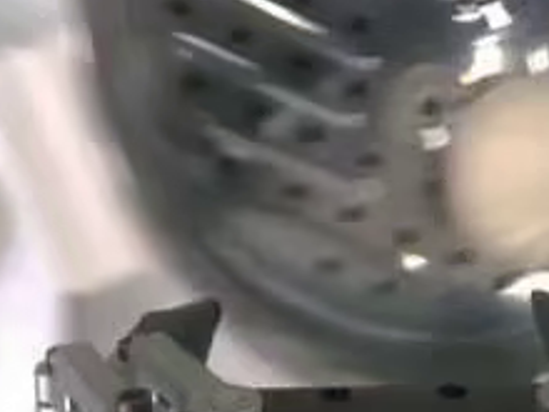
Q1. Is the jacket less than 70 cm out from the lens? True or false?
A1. I can't tell, because I don't see any jacket.

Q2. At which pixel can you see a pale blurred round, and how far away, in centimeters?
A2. x=532, y=168, 28.5 cm

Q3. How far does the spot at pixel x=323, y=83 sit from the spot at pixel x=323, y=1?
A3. They're about 3.2 cm apart.

